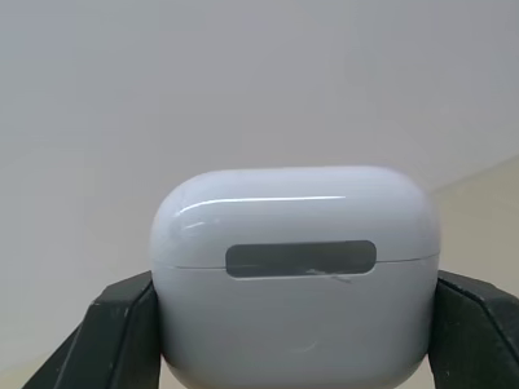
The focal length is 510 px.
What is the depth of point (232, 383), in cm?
9.0
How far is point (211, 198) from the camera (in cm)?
8.3
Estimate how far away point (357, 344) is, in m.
0.086
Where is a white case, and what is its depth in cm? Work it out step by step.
Location: (294, 279)
Edges: (155, 288), (436, 278)
Size in pixels = sqrt((436 - 155)^2 + (288 - 278)^2) = 281 px
Real size: about 4.8 cm
Distance = focal length * real size / size in pixels = 510 * 4.8 / 281 = 8.7 cm
